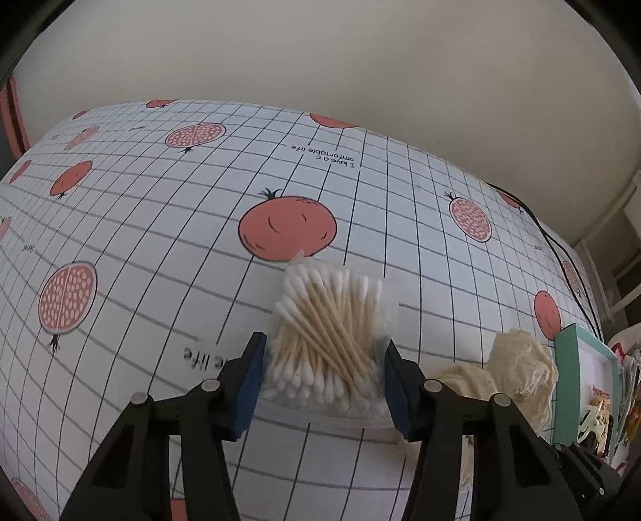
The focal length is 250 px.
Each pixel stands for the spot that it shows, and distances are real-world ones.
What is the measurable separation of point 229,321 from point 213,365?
0.027 meters

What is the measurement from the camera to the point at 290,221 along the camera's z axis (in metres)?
0.177

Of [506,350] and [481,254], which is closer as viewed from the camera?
[506,350]

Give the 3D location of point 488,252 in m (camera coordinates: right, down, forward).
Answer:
(0.171, -0.011, 0.210)

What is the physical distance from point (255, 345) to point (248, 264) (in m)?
0.063

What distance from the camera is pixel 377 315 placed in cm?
11.3

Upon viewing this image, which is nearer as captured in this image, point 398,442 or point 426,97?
point 398,442

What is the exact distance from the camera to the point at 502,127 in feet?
0.939

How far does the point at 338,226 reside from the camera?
0.602 feet

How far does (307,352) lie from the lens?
0.102m

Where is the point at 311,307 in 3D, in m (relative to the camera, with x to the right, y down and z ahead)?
(-0.004, 0.021, 0.111)

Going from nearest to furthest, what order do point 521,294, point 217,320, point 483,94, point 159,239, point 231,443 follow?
point 231,443
point 217,320
point 159,239
point 521,294
point 483,94

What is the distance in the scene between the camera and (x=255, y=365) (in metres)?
0.091

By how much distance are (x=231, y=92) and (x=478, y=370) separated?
0.498 meters

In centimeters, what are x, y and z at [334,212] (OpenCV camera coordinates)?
(1.1, -3.7, 19.2)

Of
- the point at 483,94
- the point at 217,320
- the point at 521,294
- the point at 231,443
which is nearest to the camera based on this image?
the point at 231,443

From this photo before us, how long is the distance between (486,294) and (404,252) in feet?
0.284

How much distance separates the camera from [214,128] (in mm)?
243

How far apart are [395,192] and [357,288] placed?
0.141m

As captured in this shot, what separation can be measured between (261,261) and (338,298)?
6.2cm

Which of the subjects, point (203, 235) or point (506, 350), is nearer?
point (506, 350)

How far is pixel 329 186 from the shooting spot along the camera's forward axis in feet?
0.686

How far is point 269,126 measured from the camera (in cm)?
25.8
